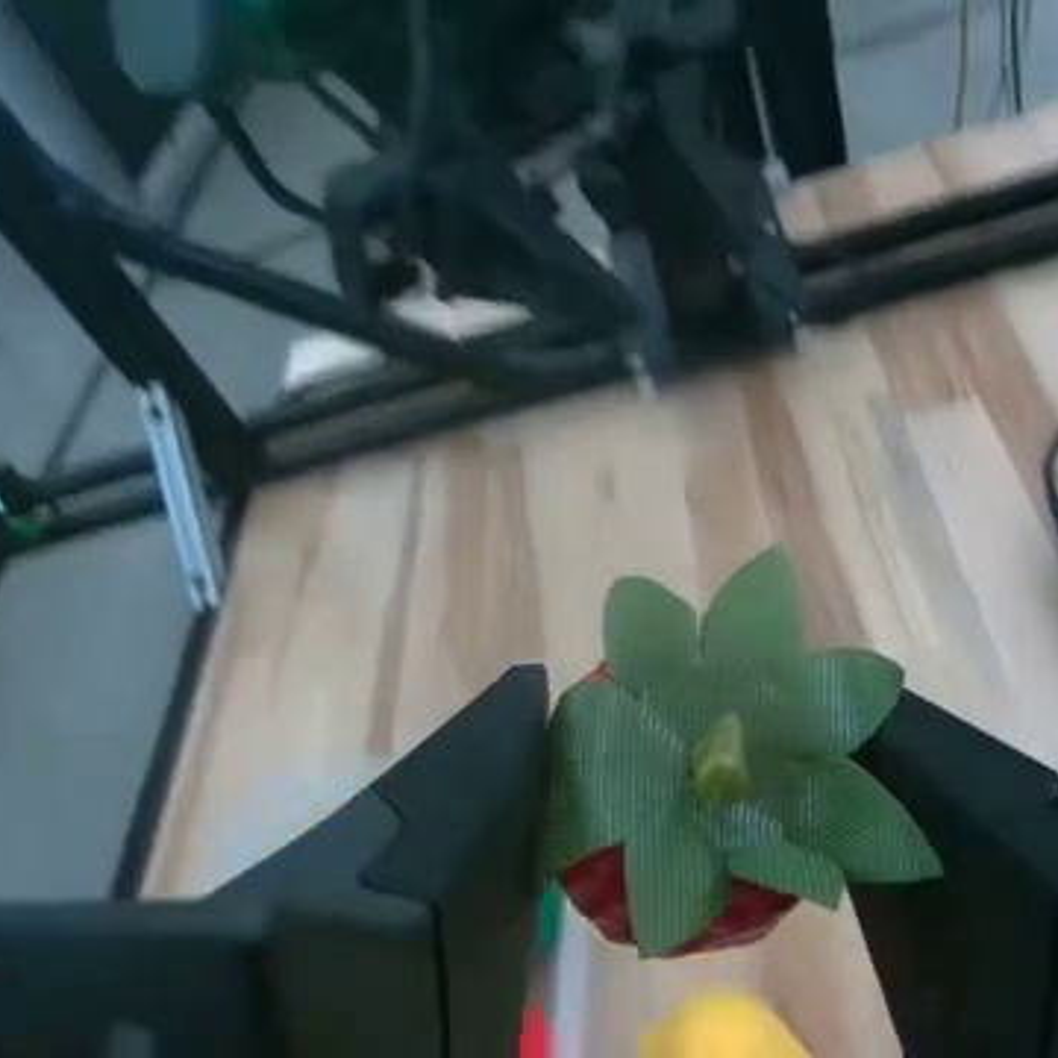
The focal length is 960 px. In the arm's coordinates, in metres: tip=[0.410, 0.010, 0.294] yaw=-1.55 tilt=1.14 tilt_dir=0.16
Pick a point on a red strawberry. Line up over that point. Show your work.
Red strawberry: pixel (697, 792)
Going straight down, the gripper lands at: (686, 698)
Gap right in the image ≈ 0.003 m
Gap up in the image ≈ -0.019 m
Image right, in the arm's axes = (cos(yaw), sin(yaw)) = (cos(-1.55), sin(-1.55)) = (0.021, -1.000)
Image up, in the arm's axes = (-sin(yaw), cos(yaw)) = (1.000, 0.021)
Move = gap right × image right + gap up × image up = 0.003 × (0.021, -1.000) + (-0.019) × (1.000, 0.021) = (-0.019, -0.003) m
Goal = tip + move = (0.410, 0.010) + (-0.019, -0.003) = (0.391, 0.007) m
Distance to move = √((-0.019)² + (-0.003)²) = 0.019 m
Lined up before moving (within 0.02 m)? 0.019 < 0.02, so yes
